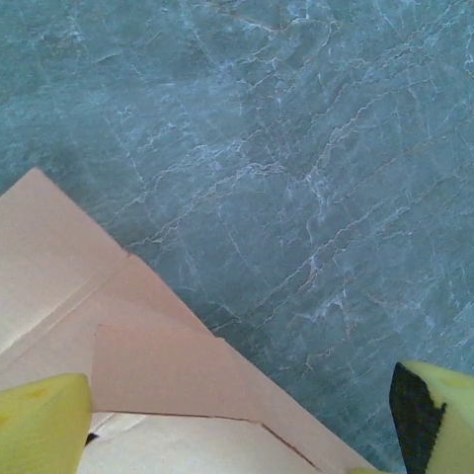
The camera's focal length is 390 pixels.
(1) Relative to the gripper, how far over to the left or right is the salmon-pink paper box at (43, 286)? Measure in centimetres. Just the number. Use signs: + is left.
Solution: 7.6
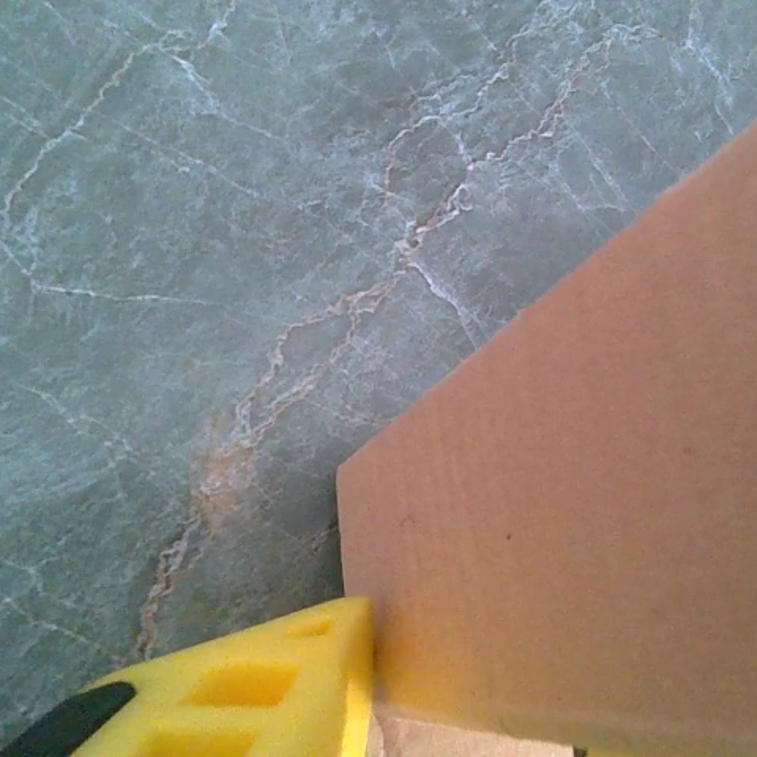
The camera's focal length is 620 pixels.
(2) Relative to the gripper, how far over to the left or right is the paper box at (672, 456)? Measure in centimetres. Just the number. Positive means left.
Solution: -1.6
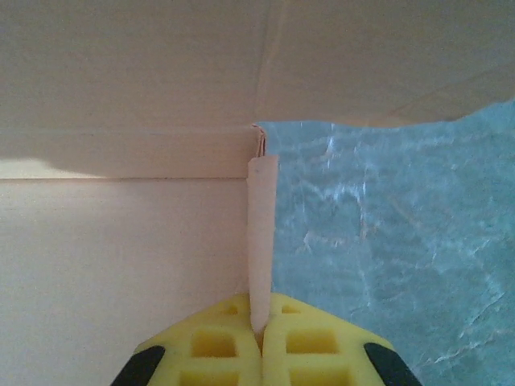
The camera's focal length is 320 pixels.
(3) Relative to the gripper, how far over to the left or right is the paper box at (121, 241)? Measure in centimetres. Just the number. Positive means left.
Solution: 6.7
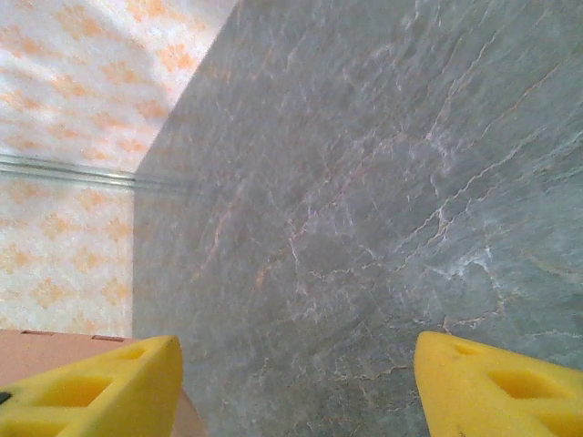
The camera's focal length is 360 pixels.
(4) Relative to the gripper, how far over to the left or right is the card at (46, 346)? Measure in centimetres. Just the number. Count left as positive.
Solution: 14.5
